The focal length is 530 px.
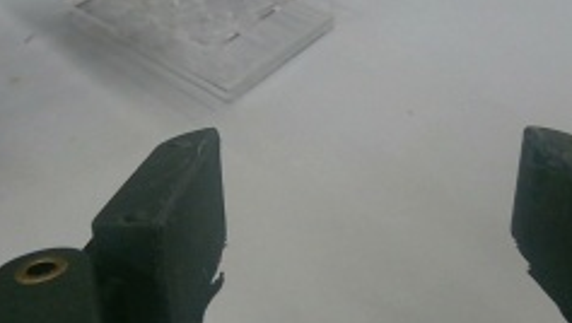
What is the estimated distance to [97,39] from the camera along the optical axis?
0.319 metres

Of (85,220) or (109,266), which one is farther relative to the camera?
(85,220)

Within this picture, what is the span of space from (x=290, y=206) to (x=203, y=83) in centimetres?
9.7

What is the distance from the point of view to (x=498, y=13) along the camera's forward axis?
28.5 cm

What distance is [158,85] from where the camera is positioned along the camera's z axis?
0.923 ft

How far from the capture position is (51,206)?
233mm

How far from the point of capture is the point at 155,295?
0.074 metres

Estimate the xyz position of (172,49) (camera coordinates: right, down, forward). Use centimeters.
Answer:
(-6.3, -6.3, 30.2)

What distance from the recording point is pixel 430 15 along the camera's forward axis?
0.292 metres

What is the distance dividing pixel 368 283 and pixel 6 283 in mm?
135

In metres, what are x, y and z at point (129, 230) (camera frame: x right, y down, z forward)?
(-0.021, 0.009, 0.072)

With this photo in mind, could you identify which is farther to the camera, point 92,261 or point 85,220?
point 85,220

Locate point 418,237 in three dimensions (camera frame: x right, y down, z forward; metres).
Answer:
(0.050, 0.029, 0.194)

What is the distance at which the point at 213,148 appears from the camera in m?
0.100

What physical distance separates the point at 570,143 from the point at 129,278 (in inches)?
2.98

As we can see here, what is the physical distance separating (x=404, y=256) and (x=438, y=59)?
0.121 metres

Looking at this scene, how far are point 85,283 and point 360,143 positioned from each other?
175 millimetres

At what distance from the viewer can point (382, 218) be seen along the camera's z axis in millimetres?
203

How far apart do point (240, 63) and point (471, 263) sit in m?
0.158

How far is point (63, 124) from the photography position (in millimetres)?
270

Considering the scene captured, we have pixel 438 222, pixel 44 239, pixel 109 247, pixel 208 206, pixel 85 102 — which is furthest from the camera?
pixel 85 102

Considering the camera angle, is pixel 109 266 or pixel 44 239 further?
pixel 44 239

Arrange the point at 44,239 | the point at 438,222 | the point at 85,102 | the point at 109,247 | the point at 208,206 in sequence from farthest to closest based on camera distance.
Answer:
the point at 85,102 → the point at 44,239 → the point at 438,222 → the point at 208,206 → the point at 109,247
